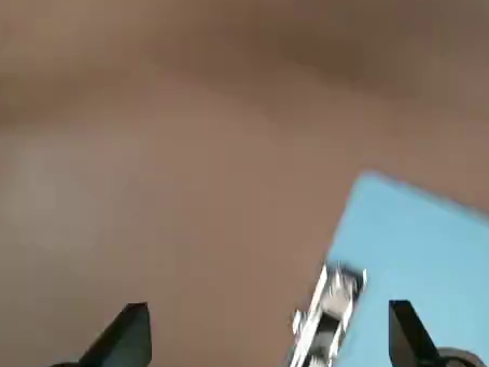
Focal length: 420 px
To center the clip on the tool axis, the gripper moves 25 mm to the right and 74 mm down.
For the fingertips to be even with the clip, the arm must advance 116 mm.
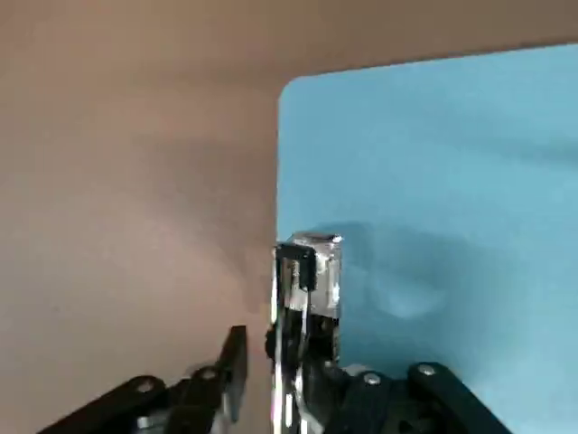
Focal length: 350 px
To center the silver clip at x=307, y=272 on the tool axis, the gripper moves 14 mm to the right and 41 mm up.
